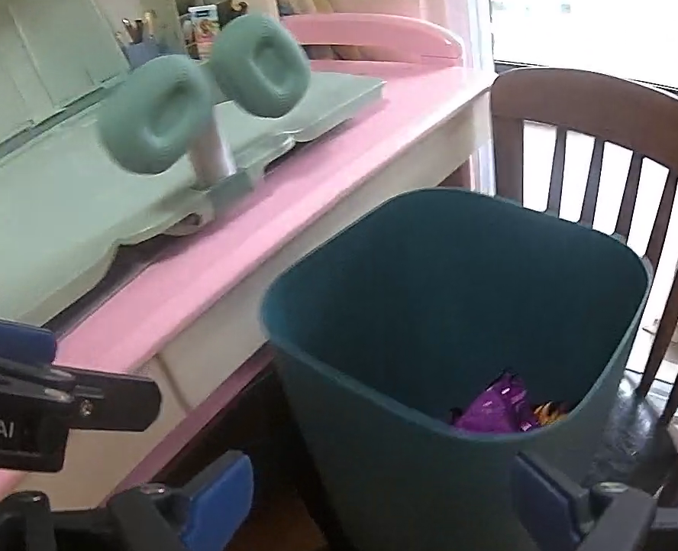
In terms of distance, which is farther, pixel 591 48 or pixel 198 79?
pixel 591 48

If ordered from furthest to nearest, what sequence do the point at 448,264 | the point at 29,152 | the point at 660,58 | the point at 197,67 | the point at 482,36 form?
1. the point at 660,58
2. the point at 482,36
3. the point at 29,152
4. the point at 448,264
5. the point at 197,67

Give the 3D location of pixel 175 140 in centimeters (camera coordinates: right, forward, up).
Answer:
(-11.0, 36.3, 9.1)

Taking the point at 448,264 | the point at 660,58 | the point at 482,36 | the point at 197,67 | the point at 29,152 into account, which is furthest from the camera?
the point at 660,58

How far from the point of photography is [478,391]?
0.516 m

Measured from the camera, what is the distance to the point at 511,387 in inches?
17.33

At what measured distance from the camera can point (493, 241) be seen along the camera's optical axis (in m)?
0.452

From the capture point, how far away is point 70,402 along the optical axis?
12.3cm

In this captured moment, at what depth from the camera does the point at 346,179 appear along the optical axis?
511mm

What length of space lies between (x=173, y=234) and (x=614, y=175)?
1.936 ft

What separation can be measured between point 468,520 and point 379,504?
7.8cm

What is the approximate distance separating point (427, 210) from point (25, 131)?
552 millimetres

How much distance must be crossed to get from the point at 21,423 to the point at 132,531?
2.17 inches

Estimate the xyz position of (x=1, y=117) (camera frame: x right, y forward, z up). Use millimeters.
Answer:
(-451, 642, 219)

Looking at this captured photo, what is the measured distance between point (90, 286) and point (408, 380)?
11.71 inches

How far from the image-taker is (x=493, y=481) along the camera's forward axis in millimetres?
277

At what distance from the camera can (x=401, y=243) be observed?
0.469 metres

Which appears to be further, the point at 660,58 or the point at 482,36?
the point at 660,58

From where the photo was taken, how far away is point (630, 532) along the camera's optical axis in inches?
2.79

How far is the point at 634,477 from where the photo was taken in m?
0.534

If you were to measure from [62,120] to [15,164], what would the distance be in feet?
0.435

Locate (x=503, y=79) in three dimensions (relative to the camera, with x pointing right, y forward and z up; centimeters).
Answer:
(19.9, 65.7, 24.6)
